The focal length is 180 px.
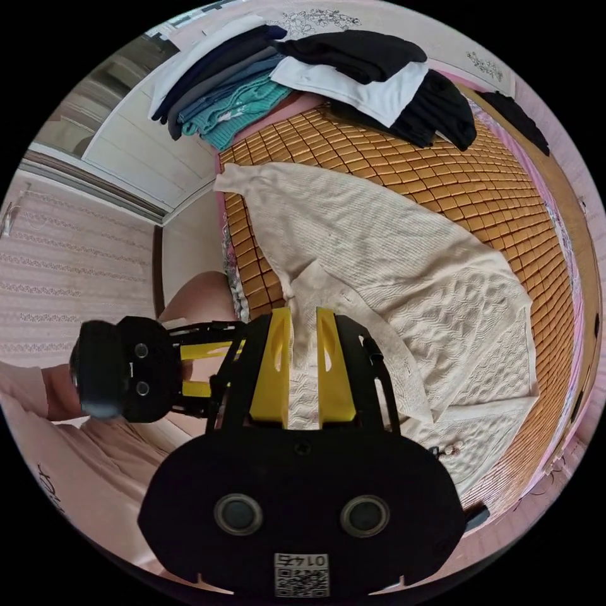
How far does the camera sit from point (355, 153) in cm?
24.0

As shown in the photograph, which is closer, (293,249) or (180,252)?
(293,249)

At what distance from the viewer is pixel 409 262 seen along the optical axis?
21.8cm

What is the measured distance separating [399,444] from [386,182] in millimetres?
331

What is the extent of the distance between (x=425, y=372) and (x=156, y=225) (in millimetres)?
1884

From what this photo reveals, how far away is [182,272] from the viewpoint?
3.459ft

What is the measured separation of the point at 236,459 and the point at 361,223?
278 millimetres

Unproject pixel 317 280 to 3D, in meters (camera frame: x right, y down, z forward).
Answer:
(0.019, -0.040, 0.243)

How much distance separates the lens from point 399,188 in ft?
0.73

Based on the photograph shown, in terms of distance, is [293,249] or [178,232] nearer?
[293,249]

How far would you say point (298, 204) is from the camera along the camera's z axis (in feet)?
0.83

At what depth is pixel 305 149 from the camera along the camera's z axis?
0.865 ft

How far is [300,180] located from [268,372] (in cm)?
30.8

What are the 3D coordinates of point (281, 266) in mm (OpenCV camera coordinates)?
(-33, -63, 249)

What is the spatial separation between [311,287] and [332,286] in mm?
30

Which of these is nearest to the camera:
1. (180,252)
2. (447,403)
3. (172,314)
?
(447,403)

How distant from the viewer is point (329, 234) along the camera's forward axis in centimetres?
24.2

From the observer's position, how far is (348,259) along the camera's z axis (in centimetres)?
23.8

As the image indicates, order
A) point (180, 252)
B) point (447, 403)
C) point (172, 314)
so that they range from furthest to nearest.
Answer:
1. point (180, 252)
2. point (172, 314)
3. point (447, 403)

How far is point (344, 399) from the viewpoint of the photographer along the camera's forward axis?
0.06 metres

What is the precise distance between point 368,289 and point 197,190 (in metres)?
1.45

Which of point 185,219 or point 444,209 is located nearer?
point 444,209

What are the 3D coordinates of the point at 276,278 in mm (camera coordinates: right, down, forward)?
(-41, -46, 262)
